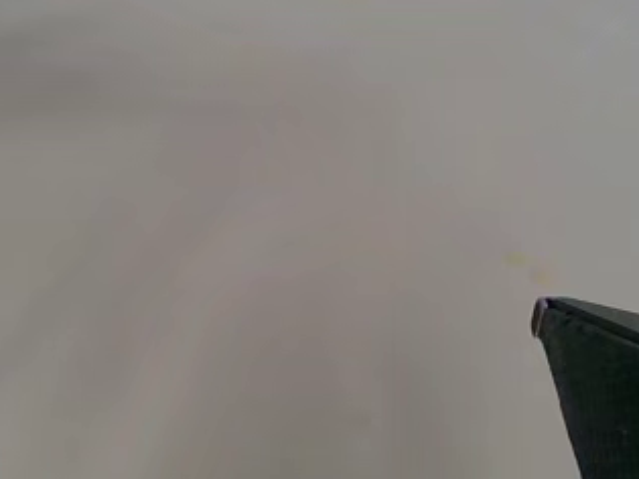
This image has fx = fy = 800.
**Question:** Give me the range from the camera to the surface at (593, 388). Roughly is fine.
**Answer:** 92 mm.

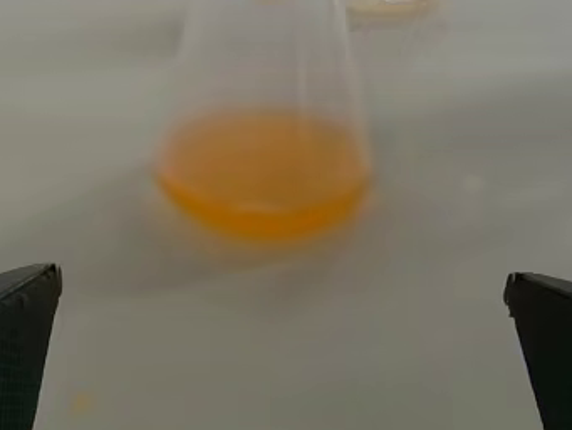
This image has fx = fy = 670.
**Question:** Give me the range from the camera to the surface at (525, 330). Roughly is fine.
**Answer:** 101 mm.

